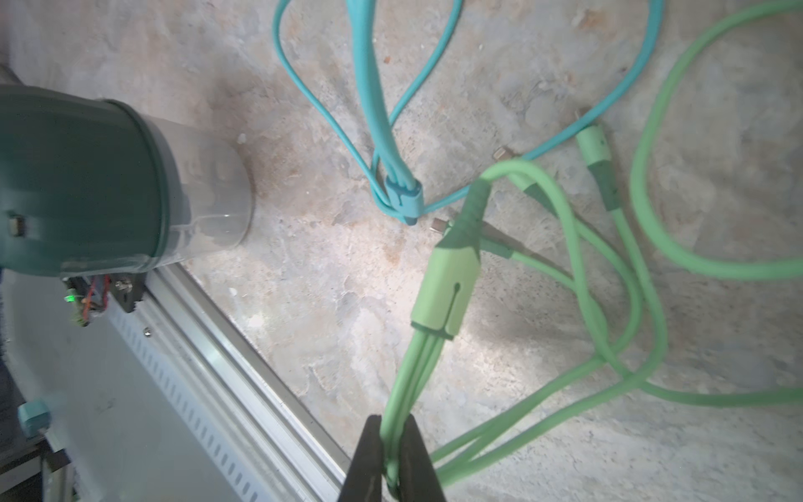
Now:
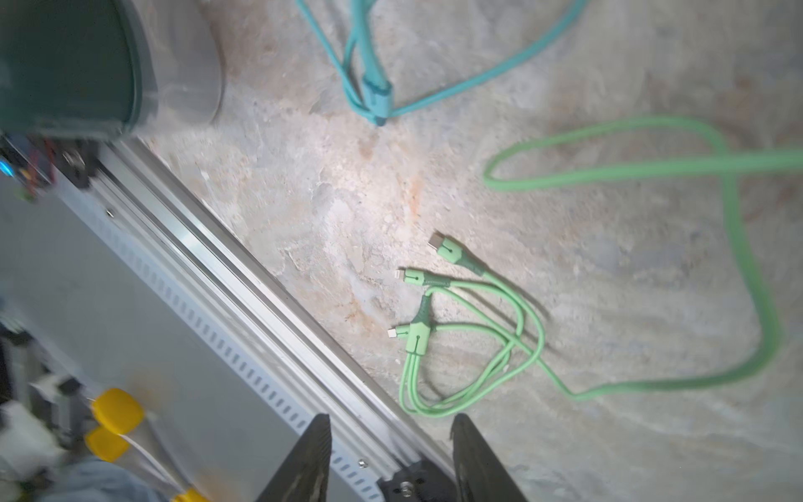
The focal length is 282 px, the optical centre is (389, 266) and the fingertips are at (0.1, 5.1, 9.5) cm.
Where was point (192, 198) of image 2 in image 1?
[221, 314]
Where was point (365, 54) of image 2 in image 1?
[387, 159]
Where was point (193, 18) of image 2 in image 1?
[230, 156]
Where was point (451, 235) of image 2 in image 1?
[504, 346]
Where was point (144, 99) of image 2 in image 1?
[171, 232]
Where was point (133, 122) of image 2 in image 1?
[159, 254]
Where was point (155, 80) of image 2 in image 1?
[189, 212]
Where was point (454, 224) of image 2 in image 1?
[507, 333]
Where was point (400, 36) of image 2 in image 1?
[420, 142]
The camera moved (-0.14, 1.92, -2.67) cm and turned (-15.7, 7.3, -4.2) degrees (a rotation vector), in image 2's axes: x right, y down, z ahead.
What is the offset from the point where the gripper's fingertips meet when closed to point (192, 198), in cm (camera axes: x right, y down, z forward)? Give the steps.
Same point in image 1: (221, 314)
Lens distortion: small
With the camera's turn undone = (221, 314) rotated by (15.7, -7.3, 4.2) degrees = (168, 222)
Shift in x = 168 - 192 = -24 px
Pixels from centre = 168 - 389 = -221 px
Depth = (focal length * move right - pixels from centre * move ahead) / shift = (282 * (-0.14) - (-221) * (-2.67)) / (-24) = (-39.48 - 590.07) / (-24) = -629.55 / (-24) = 26.2 cm
Right of the camera ≈ -18.3 cm
Down from the camera ≈ -5.9 cm
Offset = (right, down, depth) - fingertips = (-18.3, -5.9, 26.2) - (0.1, 5.1, 9.5) = (-18.4, -11.0, 16.7) cm
Is that point where the fingertips would close? no
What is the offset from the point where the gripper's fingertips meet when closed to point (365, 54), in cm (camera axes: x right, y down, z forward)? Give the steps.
Same point in image 1: (387, 159)
Lens distortion: small
With the camera's turn undone = (387, 159) rotated by (15.7, -7.3, 4.2) degrees = (360, 55)
Shift in x = 360 - 365 = -5 px, too small to triangulate
Depth ≈ 15.8 cm
Right of the camera ≈ -1.3 cm
Down from the camera ≈ -11.1 cm
Offset = (right, down, depth) - fingertips = (-1.3, -11.1, 15.8) - (0.1, 5.1, 9.5) = (-1.4, -16.2, 6.3) cm
Is that point where the fingertips would close? no
